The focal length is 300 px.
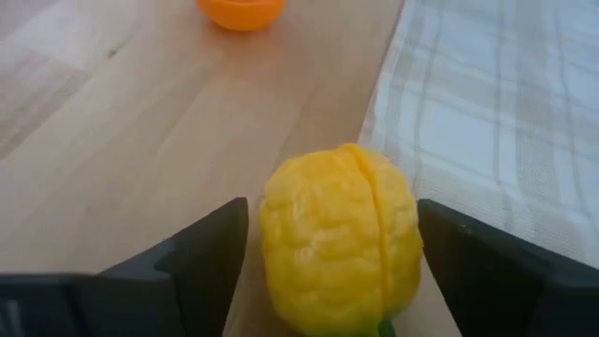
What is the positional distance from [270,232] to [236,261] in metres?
0.021

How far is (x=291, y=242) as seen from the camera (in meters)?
0.080

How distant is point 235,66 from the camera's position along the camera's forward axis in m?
0.155

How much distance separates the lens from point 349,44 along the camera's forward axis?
6.93 inches

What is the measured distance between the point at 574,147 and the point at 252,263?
0.571 feet

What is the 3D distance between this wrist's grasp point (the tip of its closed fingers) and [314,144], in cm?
4.3

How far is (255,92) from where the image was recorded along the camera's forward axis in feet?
0.491

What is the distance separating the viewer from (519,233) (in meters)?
0.127

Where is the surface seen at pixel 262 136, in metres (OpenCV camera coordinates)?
(-0.016, -0.014, 0.139)

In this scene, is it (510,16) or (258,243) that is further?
(510,16)

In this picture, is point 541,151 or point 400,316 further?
point 541,151

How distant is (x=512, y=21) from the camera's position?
206mm

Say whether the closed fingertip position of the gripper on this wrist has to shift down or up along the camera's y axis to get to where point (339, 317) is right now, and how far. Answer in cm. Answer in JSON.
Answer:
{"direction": "down", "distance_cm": 1.9}

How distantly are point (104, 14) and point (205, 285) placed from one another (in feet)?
0.528

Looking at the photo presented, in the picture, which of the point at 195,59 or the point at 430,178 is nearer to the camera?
the point at 430,178

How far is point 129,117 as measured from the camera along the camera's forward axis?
0.133 m

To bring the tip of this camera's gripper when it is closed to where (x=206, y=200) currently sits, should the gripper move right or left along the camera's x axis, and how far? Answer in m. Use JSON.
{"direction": "left", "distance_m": 0.047}

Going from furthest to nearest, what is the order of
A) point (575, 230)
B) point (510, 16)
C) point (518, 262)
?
point (510, 16) → point (575, 230) → point (518, 262)

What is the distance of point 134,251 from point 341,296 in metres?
0.076

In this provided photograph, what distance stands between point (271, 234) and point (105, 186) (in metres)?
0.076

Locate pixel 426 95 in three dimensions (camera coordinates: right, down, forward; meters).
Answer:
(0.067, -0.037, 0.158)

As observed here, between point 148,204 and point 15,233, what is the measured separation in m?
0.043

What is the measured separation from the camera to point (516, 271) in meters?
0.062

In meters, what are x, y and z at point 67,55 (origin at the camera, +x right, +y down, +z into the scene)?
(-0.110, -0.053, 0.143)

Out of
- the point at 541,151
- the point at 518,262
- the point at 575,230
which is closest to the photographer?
the point at 518,262

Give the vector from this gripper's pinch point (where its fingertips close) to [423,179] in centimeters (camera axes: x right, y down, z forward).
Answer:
(4.4, -1.3, 2.3)

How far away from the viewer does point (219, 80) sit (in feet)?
0.492
